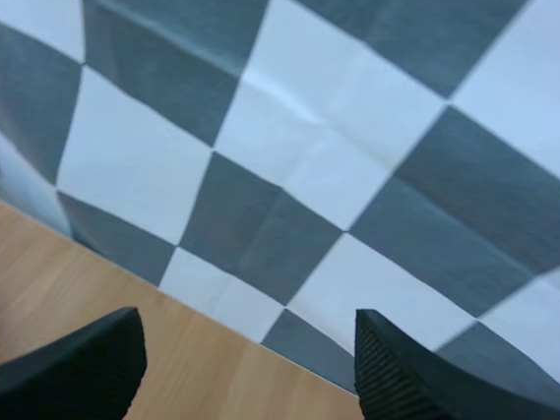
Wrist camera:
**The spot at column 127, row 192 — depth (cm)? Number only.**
44.9

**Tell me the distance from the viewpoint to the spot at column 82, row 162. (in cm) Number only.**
44.4

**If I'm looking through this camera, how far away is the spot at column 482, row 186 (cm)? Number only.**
29.0

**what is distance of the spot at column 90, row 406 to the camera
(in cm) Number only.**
8.8

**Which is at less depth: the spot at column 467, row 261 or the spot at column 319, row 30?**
spot at column 319, row 30

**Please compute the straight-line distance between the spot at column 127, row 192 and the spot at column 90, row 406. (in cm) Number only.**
39.0

